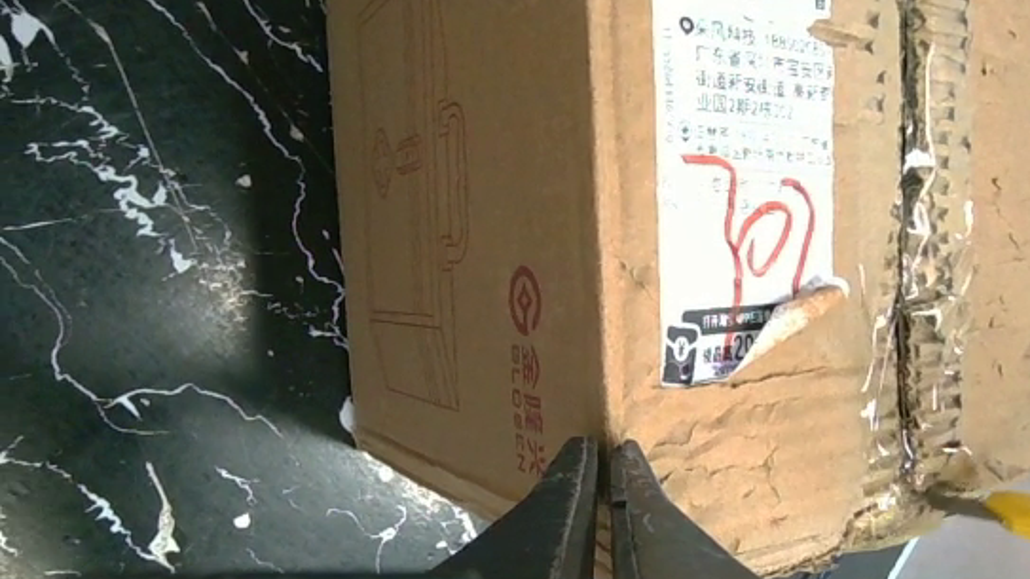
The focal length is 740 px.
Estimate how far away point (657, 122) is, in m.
0.14
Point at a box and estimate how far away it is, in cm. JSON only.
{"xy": [816, 323], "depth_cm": 17.0}
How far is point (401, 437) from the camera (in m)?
0.25
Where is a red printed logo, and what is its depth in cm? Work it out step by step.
Pixel: (524, 287)
Edges: (525, 266), (525, 335)
Apparent size = 335 − 266 = 69 px
Actual size ≈ 1.5 cm
Depth = focal length × actual size ÷ apparent size = 740 × 1.5 ÷ 69 = 16.1 cm
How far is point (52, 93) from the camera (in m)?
0.23
